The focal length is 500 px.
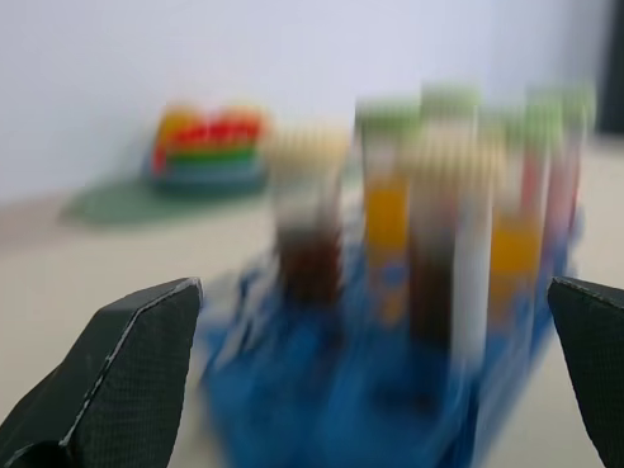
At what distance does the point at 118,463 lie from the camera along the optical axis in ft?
0.214

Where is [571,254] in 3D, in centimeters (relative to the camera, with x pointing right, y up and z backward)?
(17.5, -1.4, -33.1)

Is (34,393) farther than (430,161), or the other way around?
(430,161)

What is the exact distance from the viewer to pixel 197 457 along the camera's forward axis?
18.8cm

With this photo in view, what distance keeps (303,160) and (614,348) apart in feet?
0.404

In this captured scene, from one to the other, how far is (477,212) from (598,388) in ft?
0.252

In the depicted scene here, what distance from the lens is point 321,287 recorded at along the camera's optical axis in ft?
0.660

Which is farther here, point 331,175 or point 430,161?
point 331,175

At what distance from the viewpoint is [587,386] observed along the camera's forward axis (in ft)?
0.276

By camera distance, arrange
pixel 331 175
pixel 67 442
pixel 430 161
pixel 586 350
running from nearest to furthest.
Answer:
1. pixel 67 442
2. pixel 586 350
3. pixel 430 161
4. pixel 331 175

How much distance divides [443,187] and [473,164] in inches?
0.44

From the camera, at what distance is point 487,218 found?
0.154 m

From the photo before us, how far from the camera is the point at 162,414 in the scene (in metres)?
0.081

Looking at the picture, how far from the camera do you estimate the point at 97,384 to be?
62 millimetres

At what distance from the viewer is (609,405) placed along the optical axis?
77mm

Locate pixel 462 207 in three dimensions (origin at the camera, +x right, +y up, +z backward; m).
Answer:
(0.045, 0.008, -0.149)

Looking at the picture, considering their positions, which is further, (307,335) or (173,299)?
(307,335)

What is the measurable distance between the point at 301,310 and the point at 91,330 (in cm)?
13.6

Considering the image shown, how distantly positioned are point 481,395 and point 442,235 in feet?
0.198

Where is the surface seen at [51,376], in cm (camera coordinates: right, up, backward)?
(-3.5, -1.9, -6.7)

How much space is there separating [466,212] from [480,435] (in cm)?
8.6

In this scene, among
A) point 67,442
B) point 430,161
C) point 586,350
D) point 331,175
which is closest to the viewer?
point 67,442

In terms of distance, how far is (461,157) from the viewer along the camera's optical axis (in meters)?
0.146
